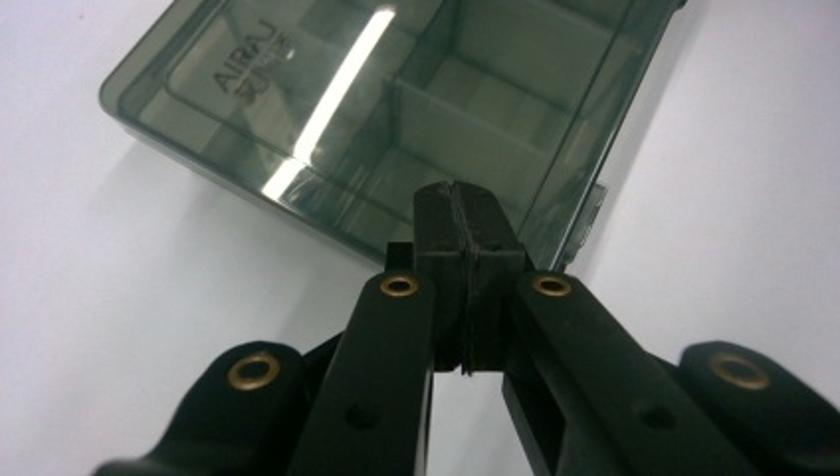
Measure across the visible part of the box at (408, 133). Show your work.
Actual size ≈ 13.2 cm
Edges: (137, 133), (617, 133)
Apparent size = 617 - 137 = 480 px
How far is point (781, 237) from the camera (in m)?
0.167
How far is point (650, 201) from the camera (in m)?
0.168
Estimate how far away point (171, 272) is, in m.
0.153
